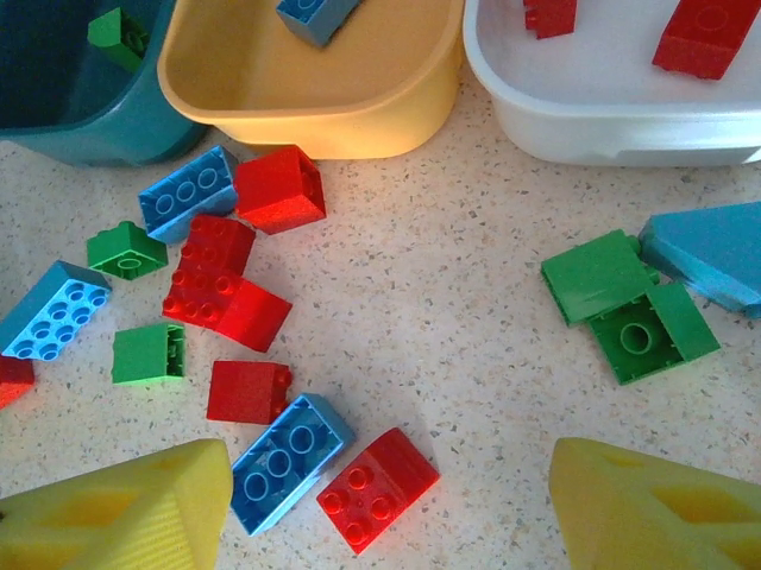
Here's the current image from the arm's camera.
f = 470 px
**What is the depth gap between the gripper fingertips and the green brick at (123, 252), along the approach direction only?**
~18.2 cm

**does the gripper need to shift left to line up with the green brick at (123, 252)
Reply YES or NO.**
YES

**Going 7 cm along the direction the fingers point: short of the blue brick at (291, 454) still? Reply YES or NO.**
YES

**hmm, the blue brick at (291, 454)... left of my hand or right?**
left

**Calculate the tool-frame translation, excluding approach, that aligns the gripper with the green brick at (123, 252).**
left 15.3 cm; down 2.7 cm

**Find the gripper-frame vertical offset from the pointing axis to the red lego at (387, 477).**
down 9.4 cm

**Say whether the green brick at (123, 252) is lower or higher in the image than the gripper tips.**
higher

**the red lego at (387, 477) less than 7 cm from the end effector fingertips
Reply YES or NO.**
NO

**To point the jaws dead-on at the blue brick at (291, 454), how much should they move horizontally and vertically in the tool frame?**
left 4.5 cm; down 9.6 cm

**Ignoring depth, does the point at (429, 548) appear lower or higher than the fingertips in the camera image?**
lower

